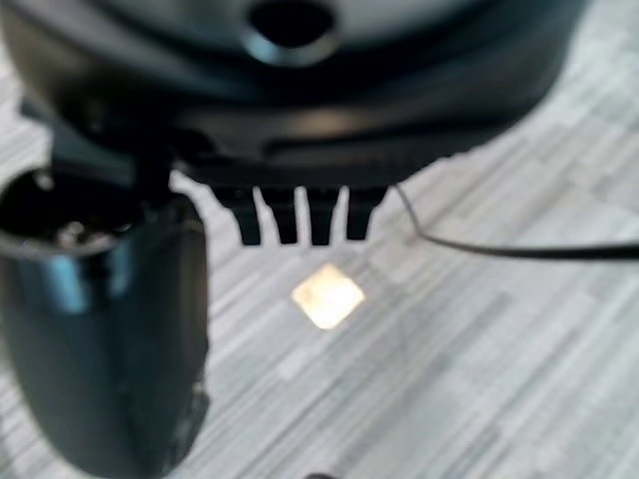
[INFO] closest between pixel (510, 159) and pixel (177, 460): Pixel (177, 460)
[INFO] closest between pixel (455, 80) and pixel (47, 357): Pixel (455, 80)
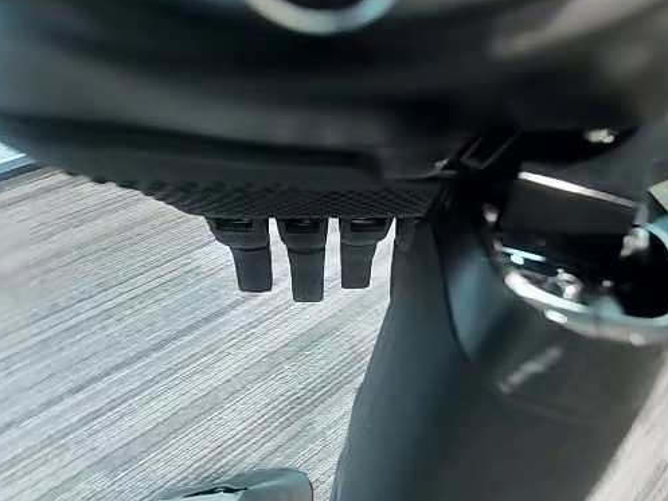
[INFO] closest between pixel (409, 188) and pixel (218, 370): Pixel (409, 188)
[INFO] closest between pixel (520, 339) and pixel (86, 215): Pixel (520, 339)
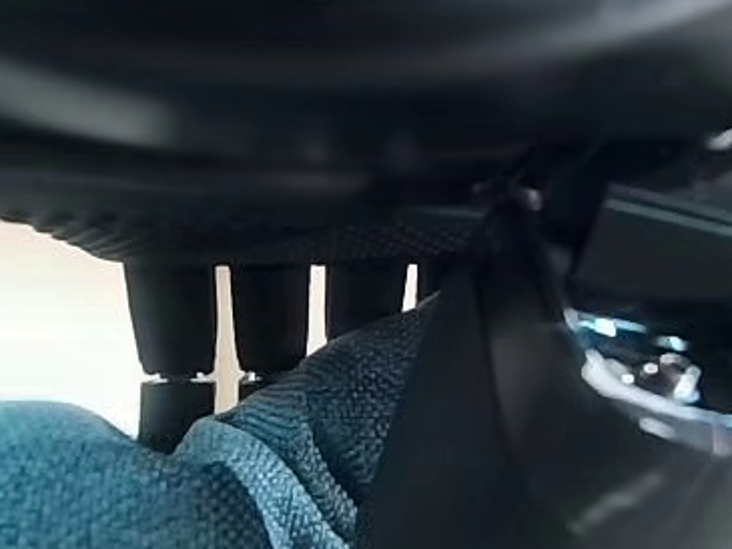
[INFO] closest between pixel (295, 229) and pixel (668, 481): Pixel (668, 481)
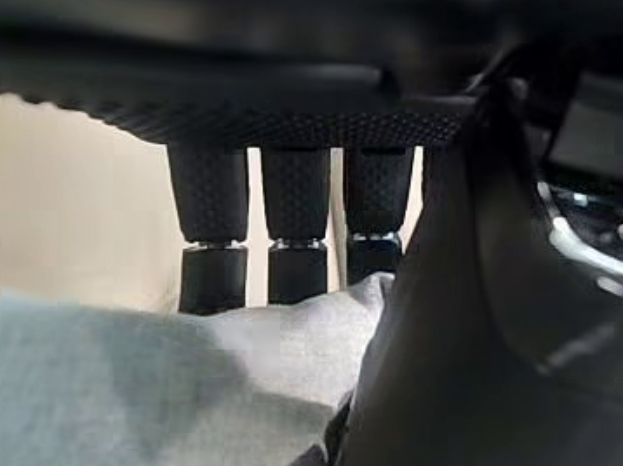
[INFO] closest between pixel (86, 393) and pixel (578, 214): Pixel (578, 214)
